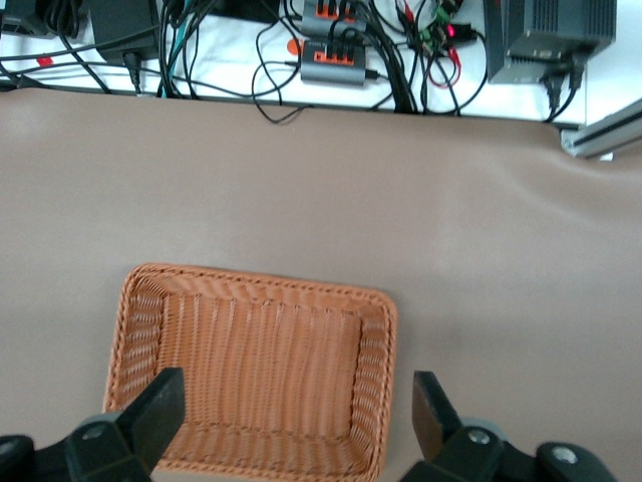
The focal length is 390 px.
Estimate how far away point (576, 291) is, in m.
0.570
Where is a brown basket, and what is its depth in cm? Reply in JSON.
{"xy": [286, 360], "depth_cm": 53.4}
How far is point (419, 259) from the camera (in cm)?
56.2
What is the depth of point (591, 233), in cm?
57.7
